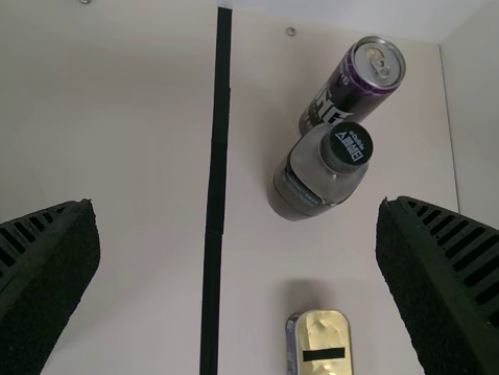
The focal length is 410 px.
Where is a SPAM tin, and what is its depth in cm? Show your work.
Position in the image: (325, 365)
Edges: (289, 369), (352, 364)
Size in pixels = √((352 − 289)² + (369 − 364)²) = 63 px
Real size ≈ 6.2 cm
Distance = focal length × real size / size in pixels = 410 × 6.2 / 63 = 40.3 cm
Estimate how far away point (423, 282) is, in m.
0.08
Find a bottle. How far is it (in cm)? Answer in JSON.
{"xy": [318, 177], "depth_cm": 34.8}
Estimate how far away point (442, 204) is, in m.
0.52
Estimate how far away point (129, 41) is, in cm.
48.5
